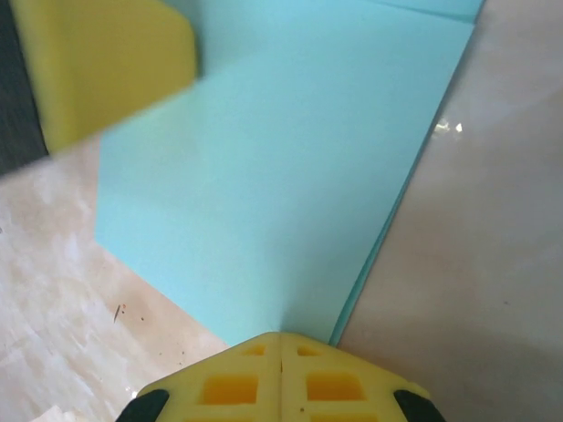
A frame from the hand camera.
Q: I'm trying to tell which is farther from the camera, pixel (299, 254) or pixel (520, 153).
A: Pixel (299, 254)
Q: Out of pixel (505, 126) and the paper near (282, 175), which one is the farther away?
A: The paper near (282, 175)
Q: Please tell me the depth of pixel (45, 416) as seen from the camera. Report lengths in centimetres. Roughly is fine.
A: 19 centimetres
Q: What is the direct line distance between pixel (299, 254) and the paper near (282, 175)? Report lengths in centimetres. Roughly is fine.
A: 2 centimetres
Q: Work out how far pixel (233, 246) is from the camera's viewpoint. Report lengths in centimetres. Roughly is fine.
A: 9 centimetres
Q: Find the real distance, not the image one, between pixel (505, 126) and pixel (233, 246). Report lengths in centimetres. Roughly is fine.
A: 7 centimetres
